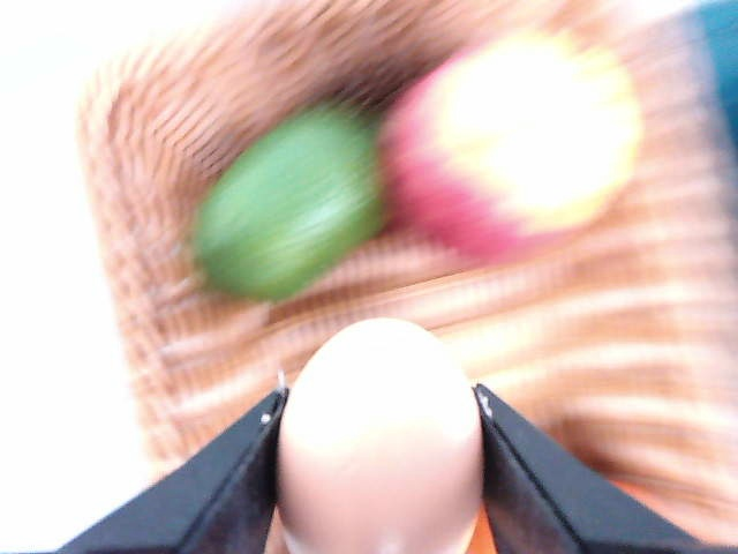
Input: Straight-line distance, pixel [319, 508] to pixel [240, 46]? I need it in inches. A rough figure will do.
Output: ~6 inches
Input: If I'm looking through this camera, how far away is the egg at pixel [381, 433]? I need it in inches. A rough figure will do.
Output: ~4 inches
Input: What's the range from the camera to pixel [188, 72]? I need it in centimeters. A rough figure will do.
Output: ~19 centimeters
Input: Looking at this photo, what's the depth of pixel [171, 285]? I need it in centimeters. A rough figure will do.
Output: ~20 centimeters
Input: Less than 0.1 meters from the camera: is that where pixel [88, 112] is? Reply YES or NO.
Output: NO
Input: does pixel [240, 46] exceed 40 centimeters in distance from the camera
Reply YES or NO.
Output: NO
